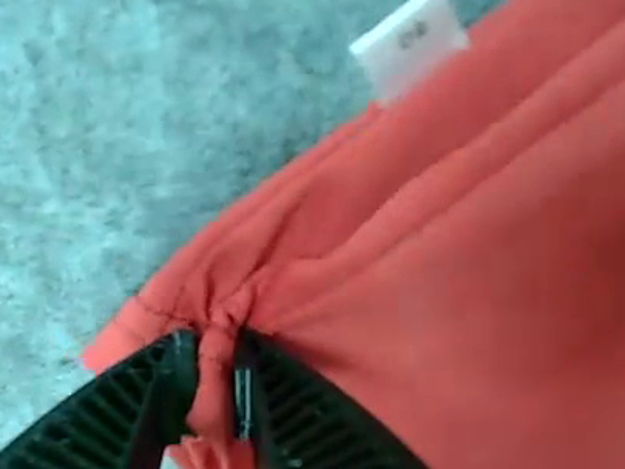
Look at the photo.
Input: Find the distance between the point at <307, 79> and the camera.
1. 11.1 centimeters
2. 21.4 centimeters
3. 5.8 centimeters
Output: 1
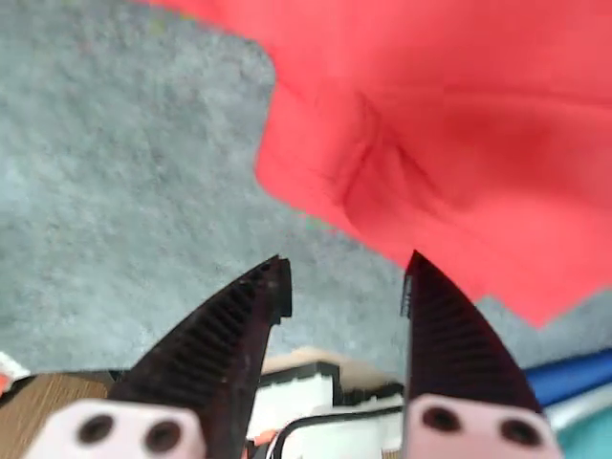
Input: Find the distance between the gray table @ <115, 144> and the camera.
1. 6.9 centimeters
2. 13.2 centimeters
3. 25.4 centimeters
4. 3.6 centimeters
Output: 2
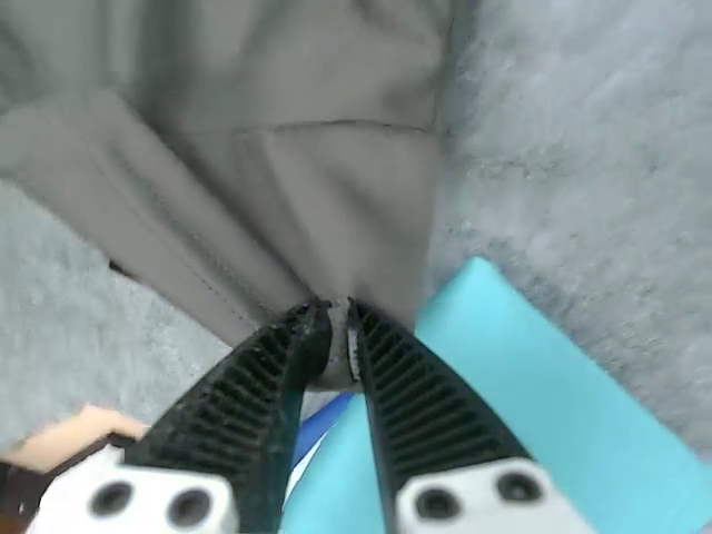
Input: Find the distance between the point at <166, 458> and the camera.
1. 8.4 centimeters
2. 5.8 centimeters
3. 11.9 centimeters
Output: 1
